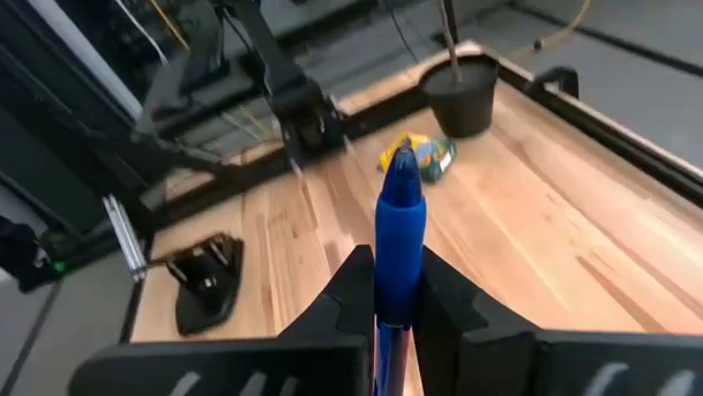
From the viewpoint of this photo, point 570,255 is 400 mm away.
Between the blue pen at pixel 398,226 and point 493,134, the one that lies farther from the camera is point 493,134.
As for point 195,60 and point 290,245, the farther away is point 195,60.
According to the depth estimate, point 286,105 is 638 mm from the camera.
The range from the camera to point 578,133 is 521 mm.
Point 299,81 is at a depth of 633 mm.
